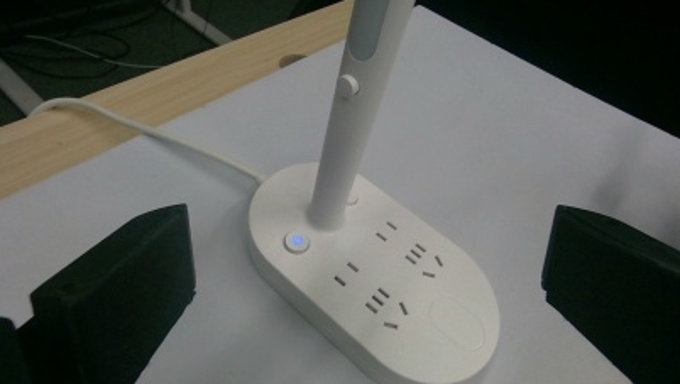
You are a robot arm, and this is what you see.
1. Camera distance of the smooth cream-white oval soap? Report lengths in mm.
No smooth cream-white oval soap visible
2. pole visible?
Yes
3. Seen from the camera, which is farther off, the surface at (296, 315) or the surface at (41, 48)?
The surface at (41, 48)
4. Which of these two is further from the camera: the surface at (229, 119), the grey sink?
Grey sink not visible
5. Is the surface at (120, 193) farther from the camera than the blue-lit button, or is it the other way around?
The surface at (120, 193)
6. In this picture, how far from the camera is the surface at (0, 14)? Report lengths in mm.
1328 mm
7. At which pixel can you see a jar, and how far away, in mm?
Can't see any jar
